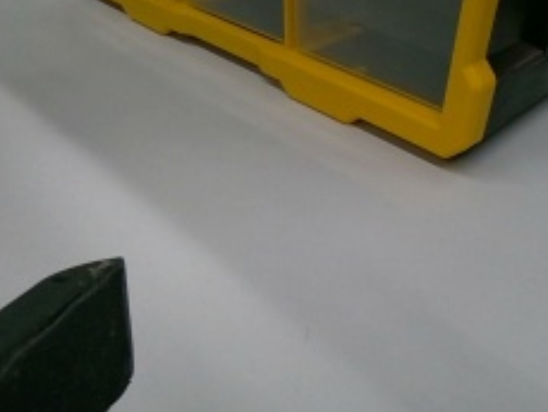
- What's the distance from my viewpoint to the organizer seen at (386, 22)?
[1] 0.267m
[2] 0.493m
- 1
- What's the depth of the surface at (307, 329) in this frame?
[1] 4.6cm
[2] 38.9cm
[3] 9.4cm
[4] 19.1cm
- 4
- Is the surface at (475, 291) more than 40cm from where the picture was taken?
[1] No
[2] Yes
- 1
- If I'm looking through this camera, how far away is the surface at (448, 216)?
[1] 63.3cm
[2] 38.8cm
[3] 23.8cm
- 3
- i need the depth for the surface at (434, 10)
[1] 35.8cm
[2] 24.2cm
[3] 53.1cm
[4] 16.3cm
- 2
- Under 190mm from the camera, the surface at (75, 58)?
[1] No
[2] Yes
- 1
